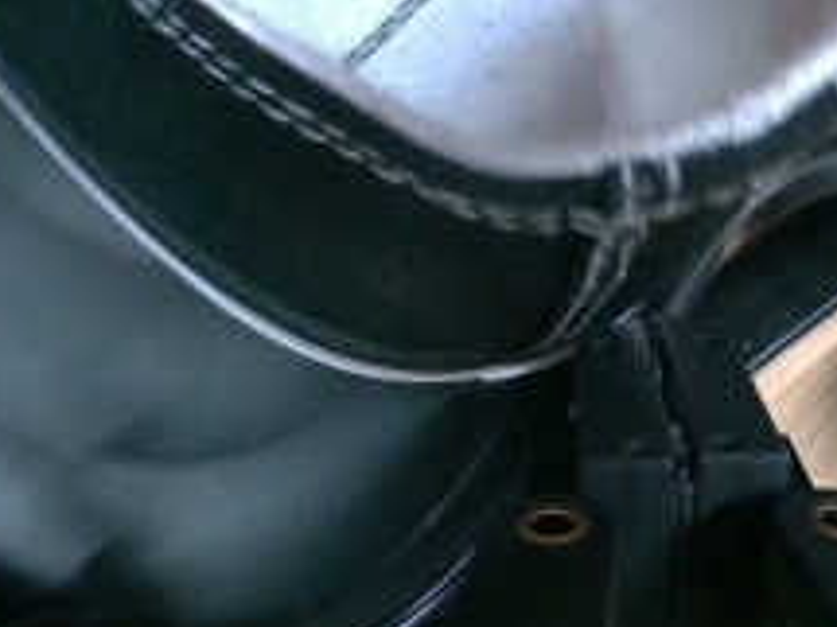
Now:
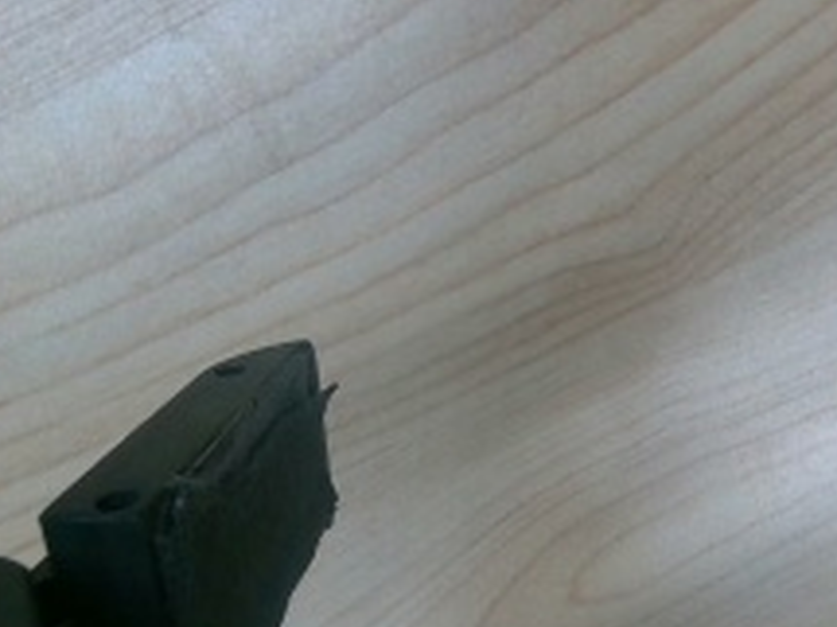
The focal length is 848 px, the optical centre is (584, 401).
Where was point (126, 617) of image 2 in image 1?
on the gripper
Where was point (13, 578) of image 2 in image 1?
on the gripper
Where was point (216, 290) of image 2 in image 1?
out of view
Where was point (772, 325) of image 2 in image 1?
out of view
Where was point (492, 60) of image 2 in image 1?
out of view
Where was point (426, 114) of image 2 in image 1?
out of view
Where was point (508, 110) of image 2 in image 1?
out of view
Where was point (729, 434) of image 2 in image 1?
out of view
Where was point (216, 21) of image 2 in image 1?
out of view
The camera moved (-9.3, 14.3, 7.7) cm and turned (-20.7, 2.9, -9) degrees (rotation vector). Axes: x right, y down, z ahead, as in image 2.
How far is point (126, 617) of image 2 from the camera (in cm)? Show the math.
In image 1: it moves with the camera, so can't triangulate
Depth ≈ 7.1 cm
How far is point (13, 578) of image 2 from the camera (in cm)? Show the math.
In image 1: it moves with the camera, so can't triangulate
Depth ≈ 7.0 cm
